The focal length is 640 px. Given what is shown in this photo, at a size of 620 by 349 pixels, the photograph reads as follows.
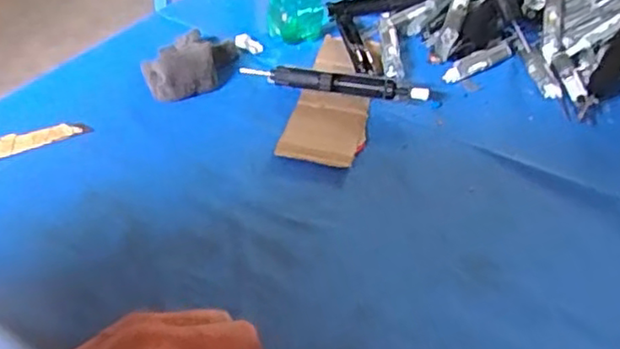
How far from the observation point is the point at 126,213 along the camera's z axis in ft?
1.613

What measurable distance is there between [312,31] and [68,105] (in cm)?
27.5

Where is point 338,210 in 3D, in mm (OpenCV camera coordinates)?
(22, 28, 509)

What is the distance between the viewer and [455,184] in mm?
538

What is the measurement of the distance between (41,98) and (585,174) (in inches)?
19.72

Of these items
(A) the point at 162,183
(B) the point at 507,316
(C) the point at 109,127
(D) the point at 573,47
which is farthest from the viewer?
(D) the point at 573,47

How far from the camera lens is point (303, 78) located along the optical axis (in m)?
0.630

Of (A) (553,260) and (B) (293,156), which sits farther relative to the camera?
(B) (293,156)

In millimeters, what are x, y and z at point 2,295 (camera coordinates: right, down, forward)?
(-210, 83, 431)

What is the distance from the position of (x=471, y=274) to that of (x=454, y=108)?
0.215m

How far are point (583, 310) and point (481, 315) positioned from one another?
68 millimetres

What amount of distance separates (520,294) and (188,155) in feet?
0.934

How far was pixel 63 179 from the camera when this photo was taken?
1.714 feet

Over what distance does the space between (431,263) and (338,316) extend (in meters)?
0.085

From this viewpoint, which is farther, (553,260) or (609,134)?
(609,134)

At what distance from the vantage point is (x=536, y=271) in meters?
0.468

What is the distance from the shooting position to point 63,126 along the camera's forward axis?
566 mm

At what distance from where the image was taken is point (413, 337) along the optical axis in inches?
16.64

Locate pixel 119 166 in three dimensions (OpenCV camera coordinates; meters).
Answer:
(-0.161, -0.007, 0.536)

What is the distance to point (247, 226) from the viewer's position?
0.490 m

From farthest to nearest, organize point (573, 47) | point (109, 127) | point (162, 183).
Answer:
point (573, 47) > point (109, 127) > point (162, 183)

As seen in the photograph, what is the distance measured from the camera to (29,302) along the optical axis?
0.429 meters
